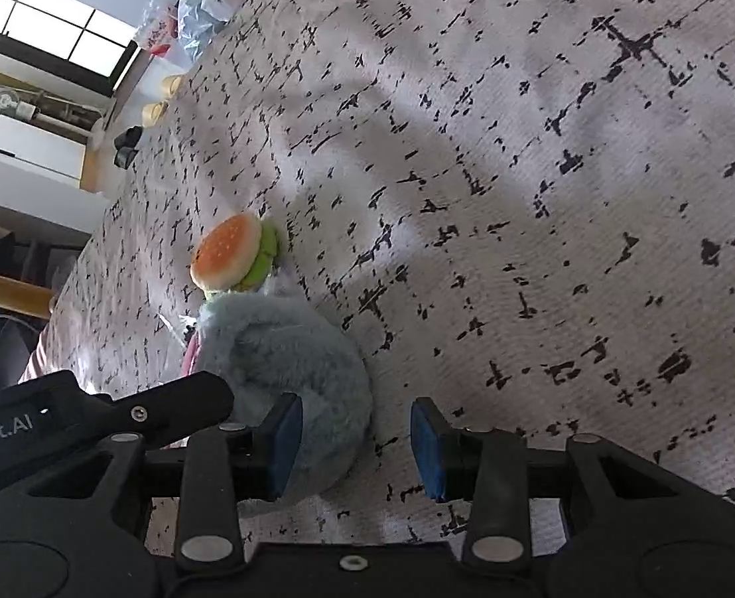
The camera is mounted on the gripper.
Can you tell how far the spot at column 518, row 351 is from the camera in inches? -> 5.9 inches.
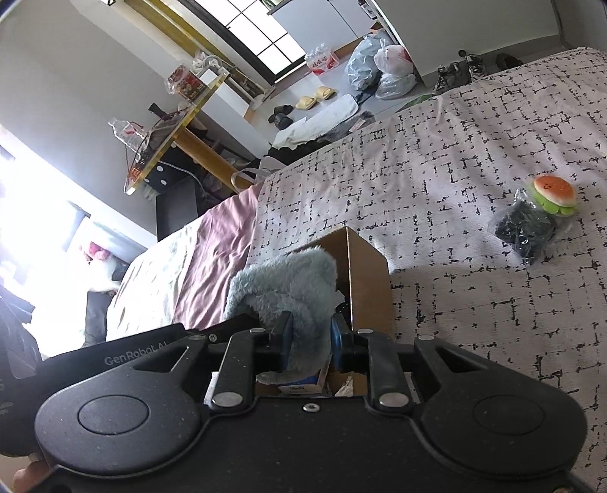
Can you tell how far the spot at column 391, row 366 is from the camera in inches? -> 2.8 inches.
